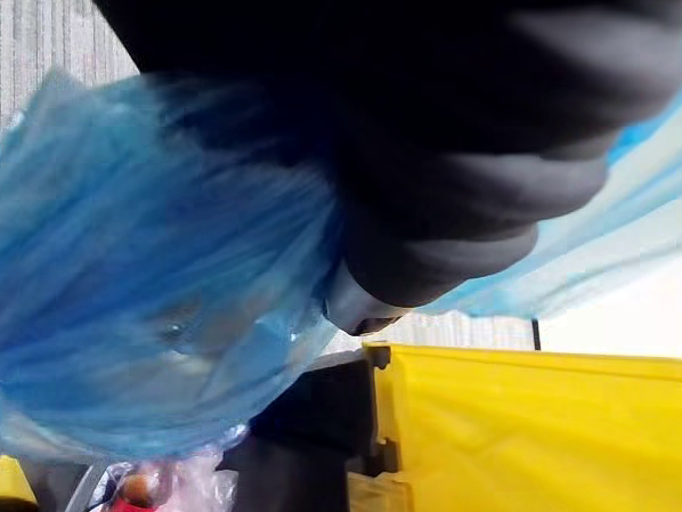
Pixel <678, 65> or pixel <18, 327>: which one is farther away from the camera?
I think pixel <18, 327>.

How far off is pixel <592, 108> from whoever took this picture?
Estimated at 63 millimeters.

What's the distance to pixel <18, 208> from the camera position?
Roughly 120 millimeters from the viewpoint.

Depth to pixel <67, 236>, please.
It's roughly 125 millimeters from the lens.

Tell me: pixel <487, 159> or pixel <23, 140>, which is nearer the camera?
It's pixel <487, 159>.

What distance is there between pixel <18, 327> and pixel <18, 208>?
My estimate is 49 millimeters.

